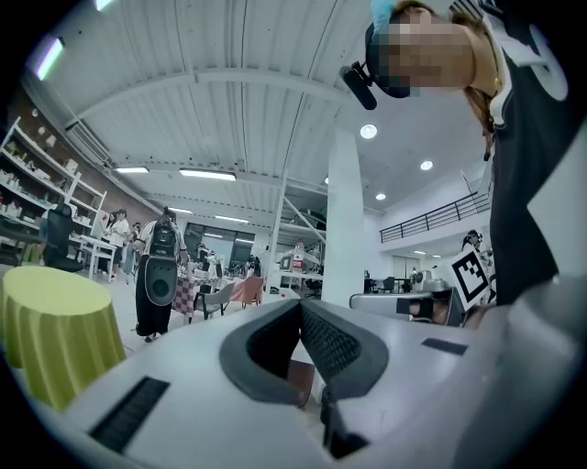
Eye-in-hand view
The estimated depth of the spot at pixel (375, 120) from the camera is 3.13 metres.
From the lens, the spot at pixel (276, 108) is about 1.44 metres away.
From the lens, the spot at pixel (252, 279) is about 2.67 metres away.
The spot at pixel (369, 256) lies at roughly 6.44 metres from the camera.
The spot at pixel (424, 194) sits 5.01 metres from the camera.
